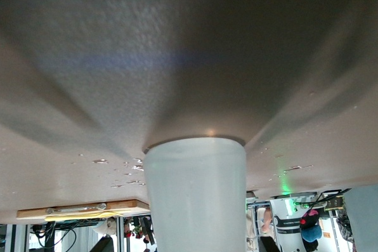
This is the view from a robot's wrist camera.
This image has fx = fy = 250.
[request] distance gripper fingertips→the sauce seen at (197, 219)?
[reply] Approximately 3.2cm.
